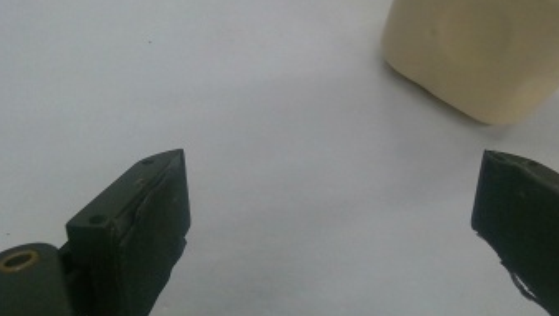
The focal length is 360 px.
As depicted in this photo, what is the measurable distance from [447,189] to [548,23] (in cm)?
7.4

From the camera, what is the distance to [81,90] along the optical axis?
17.8 cm

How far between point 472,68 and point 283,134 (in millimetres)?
88

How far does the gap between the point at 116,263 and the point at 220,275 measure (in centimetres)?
7.7

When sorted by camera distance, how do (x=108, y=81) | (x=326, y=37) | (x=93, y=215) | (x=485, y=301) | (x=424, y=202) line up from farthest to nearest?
(x=326, y=37) > (x=108, y=81) > (x=424, y=202) > (x=485, y=301) > (x=93, y=215)

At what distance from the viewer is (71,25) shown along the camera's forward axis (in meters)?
0.200

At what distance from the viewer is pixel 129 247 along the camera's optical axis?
6.6 cm

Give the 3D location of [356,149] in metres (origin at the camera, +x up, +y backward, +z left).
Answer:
(0.004, -0.167, -0.036)

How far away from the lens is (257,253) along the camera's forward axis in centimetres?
14.0

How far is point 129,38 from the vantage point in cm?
19.8

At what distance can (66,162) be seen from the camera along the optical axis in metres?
0.157

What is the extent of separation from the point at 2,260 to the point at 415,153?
6.09 inches

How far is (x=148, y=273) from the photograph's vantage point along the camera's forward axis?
0.073 metres

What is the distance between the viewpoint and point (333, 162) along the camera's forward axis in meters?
0.163

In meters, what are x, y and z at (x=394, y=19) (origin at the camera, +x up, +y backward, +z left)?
(0.066, -0.168, -0.054)

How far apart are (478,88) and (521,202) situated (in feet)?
0.307

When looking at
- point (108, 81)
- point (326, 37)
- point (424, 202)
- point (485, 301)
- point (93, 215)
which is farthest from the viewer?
point (326, 37)

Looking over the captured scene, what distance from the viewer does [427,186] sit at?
6.25 inches

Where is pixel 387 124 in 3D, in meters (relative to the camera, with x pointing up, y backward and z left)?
(0.016, -0.176, -0.054)

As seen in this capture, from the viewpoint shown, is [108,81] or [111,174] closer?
[111,174]

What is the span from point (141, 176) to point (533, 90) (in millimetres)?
154

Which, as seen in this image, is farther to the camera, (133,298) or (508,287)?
(508,287)

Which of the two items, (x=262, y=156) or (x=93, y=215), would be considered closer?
(x=93, y=215)
